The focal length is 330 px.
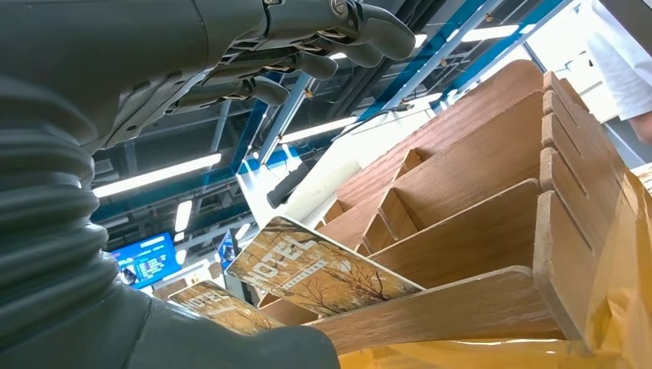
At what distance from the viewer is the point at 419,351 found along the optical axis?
0.10 metres

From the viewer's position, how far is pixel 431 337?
0.325 ft

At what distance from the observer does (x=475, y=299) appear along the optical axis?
0.282 ft

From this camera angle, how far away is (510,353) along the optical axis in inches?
3.22

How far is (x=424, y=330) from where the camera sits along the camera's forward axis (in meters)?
0.10

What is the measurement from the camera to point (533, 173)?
0.510ft

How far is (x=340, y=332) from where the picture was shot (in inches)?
5.02

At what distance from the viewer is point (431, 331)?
9.8 centimetres

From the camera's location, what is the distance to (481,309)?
86mm
